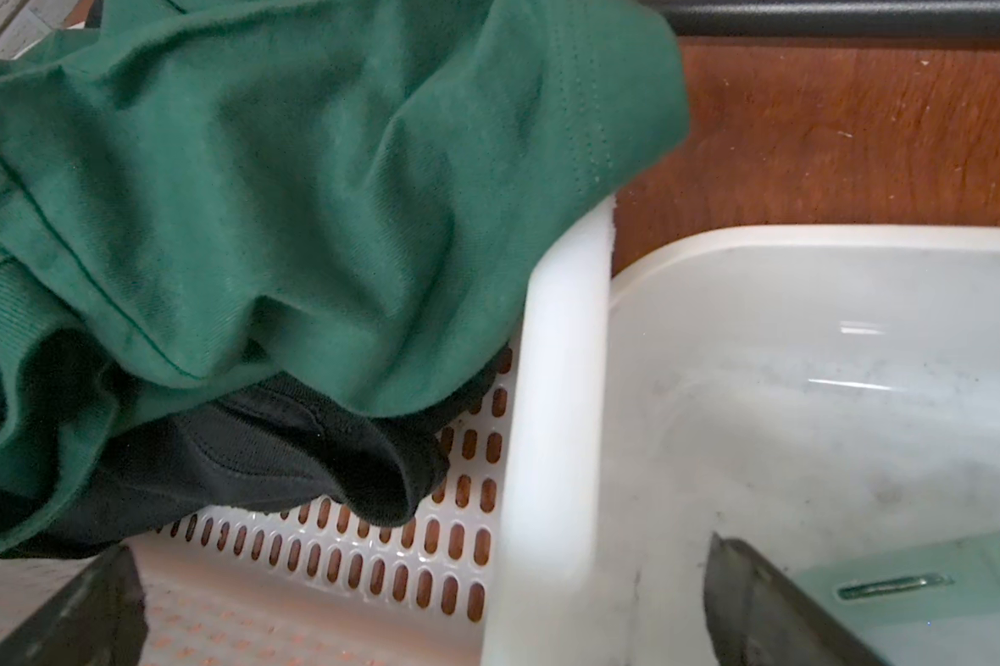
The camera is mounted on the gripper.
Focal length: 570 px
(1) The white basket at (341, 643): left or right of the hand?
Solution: Left, no doubt.
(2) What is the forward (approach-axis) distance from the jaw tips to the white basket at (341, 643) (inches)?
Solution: 2.0 inches.
